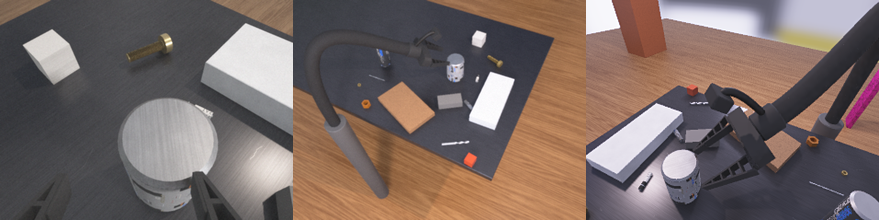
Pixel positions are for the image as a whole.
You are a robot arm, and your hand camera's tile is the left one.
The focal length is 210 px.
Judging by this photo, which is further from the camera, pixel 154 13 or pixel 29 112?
pixel 154 13

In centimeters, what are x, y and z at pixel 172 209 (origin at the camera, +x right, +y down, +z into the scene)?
(2.6, 10.0, 21.4)

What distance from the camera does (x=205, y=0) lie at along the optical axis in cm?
43.7

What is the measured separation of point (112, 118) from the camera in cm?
29.5

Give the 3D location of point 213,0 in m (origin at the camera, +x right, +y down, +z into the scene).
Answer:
(0.623, -1.026, 1.991)

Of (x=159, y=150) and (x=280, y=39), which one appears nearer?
(x=159, y=150)

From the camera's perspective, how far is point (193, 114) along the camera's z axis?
164 mm

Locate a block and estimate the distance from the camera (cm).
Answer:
(52, 56), 30.2 cm

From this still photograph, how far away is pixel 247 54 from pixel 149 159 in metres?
0.227

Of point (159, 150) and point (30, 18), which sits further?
point (30, 18)

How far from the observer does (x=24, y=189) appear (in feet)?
0.814

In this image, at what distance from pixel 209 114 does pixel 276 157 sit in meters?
0.092

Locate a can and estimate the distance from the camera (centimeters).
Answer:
(166, 150), 14.9 centimeters

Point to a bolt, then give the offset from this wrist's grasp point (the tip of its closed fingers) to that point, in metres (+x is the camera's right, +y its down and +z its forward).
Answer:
(151, 48), offset (0.018, -0.143, 0.204)

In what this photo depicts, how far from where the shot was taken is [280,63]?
0.915 feet

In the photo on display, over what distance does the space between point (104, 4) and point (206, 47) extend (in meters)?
0.238

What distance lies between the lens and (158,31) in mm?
391

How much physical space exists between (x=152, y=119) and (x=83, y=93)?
18.9 cm

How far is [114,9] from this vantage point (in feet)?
1.430

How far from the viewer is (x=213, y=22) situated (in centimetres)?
39.8
